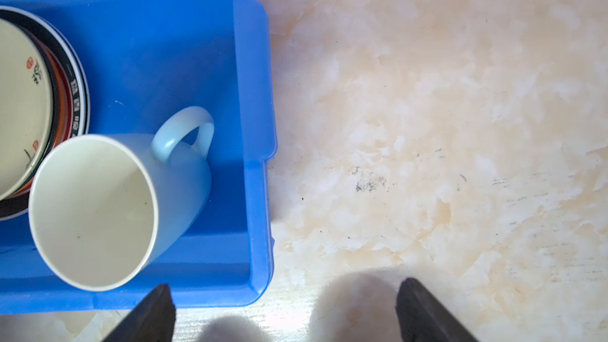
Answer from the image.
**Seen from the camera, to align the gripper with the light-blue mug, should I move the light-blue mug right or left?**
right

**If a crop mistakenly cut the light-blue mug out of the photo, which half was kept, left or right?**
right

